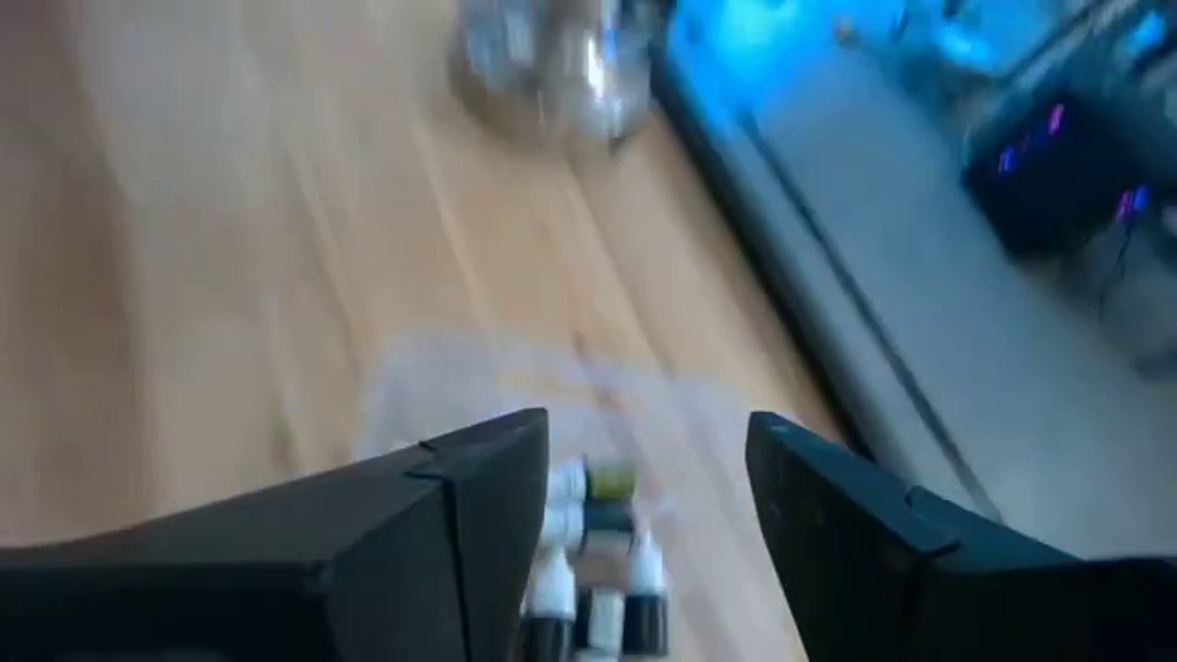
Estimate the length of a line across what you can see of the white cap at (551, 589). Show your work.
True size ≈ 2.4 cm
Endpoints: (551, 548), (551, 616)
Size in pixels = 616 − 548 = 68 px
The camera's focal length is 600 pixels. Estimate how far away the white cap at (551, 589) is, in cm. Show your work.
Distance = focal length × true size ÷ size in pixels = 600 × 2.4 ÷ 68 = 21.2 cm
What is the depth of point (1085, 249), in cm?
239.2
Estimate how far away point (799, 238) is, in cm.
39.6
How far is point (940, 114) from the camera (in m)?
2.626
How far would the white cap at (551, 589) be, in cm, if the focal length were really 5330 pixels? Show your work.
Distance = focal length × true size ÷ size in pixels = 5330 × 2.4 ÷ 68 = 188.1 cm
